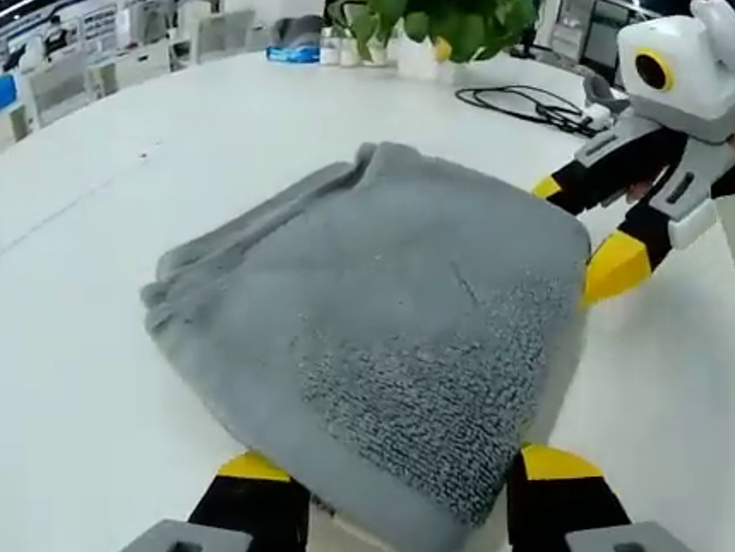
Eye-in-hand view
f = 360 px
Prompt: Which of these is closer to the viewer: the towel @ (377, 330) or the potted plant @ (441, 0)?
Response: towel

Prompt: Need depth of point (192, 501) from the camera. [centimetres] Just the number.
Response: 10.9

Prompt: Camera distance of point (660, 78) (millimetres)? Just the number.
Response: 127

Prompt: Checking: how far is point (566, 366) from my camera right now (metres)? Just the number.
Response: 0.160

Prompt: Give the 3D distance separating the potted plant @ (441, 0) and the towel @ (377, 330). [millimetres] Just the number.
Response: 598

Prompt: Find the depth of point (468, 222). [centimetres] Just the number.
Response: 17.5

